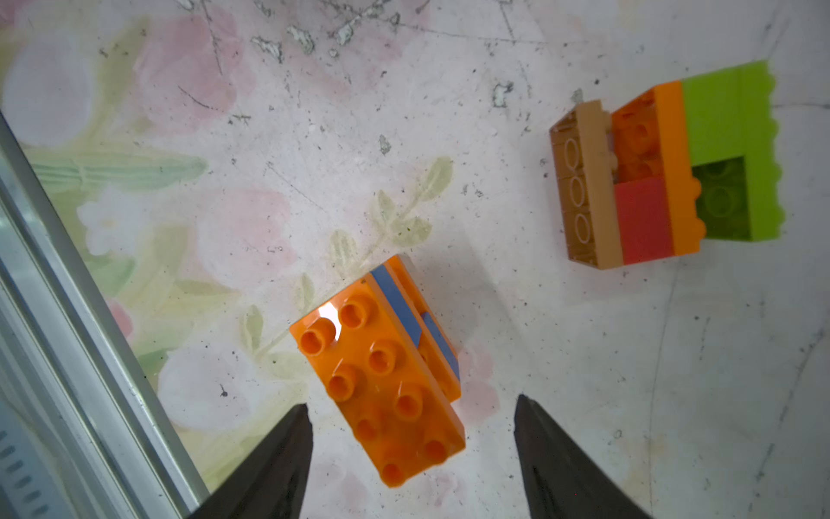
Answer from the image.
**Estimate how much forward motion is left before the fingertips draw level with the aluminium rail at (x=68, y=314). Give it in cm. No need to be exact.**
9cm.

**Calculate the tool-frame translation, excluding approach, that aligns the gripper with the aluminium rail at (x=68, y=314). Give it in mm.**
225mm left / 29mm down.

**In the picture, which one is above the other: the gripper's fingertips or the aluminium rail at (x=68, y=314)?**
The aluminium rail at (x=68, y=314).

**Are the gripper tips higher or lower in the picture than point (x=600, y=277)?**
Lower.

